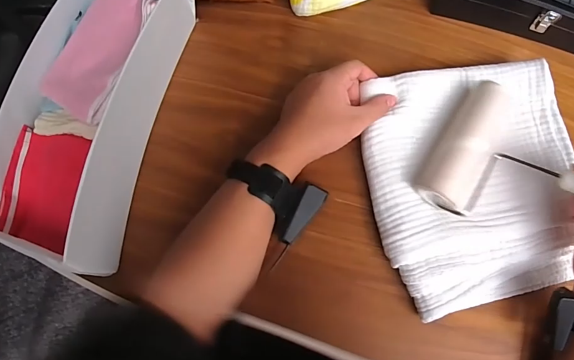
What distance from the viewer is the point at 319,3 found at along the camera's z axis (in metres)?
0.497

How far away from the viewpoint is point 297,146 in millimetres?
399

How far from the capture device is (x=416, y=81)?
42.8 cm

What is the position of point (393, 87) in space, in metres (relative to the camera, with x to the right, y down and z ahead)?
(0.122, -0.110, 0.430)

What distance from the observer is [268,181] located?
0.387 m

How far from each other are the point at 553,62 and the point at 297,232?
1.526 ft

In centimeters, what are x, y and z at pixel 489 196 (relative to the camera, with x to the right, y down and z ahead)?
(22.1, 1.7, 37.7)

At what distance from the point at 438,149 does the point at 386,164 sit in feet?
0.204

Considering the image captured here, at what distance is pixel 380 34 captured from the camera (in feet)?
1.632

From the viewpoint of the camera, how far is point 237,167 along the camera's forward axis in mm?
405

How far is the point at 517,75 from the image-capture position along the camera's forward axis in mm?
416

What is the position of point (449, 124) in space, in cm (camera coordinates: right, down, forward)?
(18.4, -6.6, 40.8)

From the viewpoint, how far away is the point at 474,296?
38.7cm

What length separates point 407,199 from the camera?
0.398 meters
